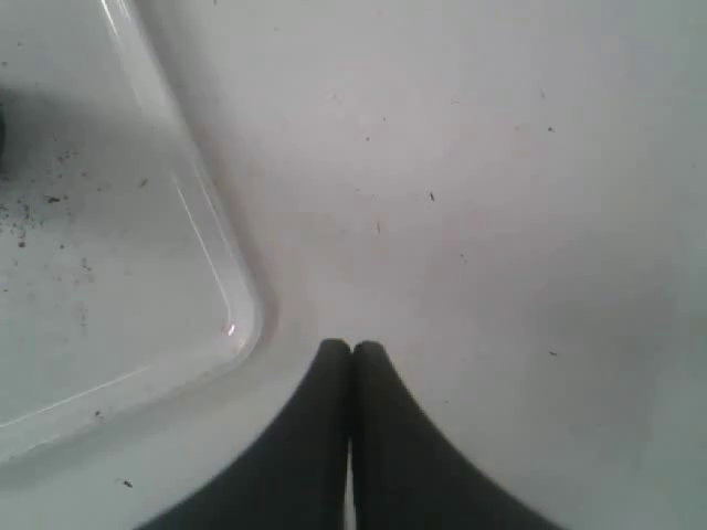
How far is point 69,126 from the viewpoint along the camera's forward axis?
0.913ft

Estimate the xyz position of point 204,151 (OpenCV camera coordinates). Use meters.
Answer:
(-0.077, -0.048, 0.285)

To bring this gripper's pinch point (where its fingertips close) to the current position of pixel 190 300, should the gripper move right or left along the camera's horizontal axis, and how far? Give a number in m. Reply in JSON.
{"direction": "left", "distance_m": 0.084}

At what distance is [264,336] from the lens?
11.39 inches

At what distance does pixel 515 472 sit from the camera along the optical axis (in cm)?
30.2

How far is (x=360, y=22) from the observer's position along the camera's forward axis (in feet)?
0.96

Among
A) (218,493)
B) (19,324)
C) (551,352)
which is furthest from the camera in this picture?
(551,352)

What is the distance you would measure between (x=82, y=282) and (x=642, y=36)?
0.33 metres

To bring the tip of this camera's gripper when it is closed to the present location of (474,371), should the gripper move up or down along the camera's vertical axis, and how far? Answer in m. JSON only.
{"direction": "down", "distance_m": 0.039}

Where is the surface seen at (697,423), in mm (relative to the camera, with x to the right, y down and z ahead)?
(196, 103, 312)

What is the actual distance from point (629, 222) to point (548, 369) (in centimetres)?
9.4

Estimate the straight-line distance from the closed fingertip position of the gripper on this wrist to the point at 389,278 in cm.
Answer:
17.7

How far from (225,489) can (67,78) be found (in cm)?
27.3

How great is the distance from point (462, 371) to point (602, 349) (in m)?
0.08

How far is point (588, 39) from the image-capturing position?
30.4 cm

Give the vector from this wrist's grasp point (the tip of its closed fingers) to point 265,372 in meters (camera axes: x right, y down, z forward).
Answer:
(-0.045, 0.037, 0.170)

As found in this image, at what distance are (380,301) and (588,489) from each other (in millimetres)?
157

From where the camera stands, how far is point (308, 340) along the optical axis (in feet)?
0.96

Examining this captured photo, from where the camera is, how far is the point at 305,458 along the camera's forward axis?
0.07 m

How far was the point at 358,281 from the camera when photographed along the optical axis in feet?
0.96

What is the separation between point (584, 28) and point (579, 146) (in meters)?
0.07

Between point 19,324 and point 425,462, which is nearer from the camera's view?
point 425,462

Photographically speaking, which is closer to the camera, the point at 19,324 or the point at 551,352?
the point at 19,324

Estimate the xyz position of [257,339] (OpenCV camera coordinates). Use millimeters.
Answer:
(-50, 51, 288)

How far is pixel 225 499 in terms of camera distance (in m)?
0.06

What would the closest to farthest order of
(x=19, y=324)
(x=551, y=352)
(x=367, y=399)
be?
(x=367, y=399) < (x=19, y=324) < (x=551, y=352)

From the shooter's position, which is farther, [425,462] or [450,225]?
[450,225]
